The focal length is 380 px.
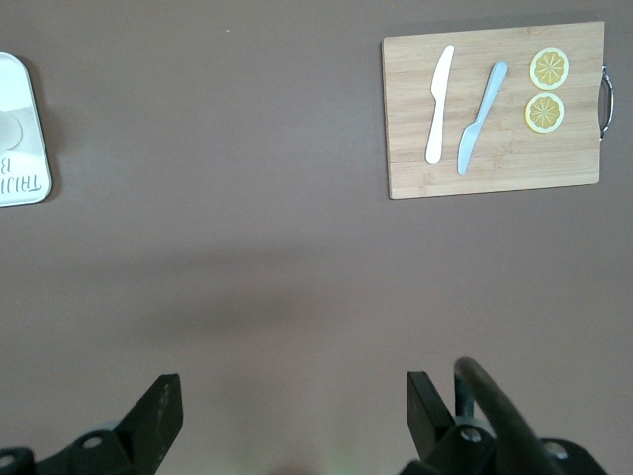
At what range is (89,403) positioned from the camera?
64.6 centimetres

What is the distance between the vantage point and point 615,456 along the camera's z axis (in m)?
0.673

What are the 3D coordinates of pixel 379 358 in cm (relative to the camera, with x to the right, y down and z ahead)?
(10.1, 20.1, 64.2)

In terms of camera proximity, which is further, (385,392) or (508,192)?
(385,392)

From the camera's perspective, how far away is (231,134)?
1.924 ft

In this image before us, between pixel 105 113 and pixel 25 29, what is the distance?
16.0 cm

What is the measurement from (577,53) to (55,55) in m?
0.777

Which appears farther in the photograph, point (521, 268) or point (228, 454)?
point (228, 454)

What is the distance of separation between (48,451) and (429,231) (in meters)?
0.750

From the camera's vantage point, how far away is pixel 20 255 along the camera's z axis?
609 millimetres

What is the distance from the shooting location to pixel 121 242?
23.93 inches

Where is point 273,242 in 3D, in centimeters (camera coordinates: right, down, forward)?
(-7.2, 0.6, 61.1)

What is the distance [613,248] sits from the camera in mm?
620

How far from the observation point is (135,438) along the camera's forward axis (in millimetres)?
114

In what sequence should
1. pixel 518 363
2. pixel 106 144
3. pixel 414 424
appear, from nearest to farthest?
pixel 414 424, pixel 106 144, pixel 518 363

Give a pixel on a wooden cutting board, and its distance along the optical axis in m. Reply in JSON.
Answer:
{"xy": [415, 168], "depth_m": 0.586}

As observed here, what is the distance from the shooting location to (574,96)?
0.572 m

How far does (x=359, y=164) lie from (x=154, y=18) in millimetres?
374
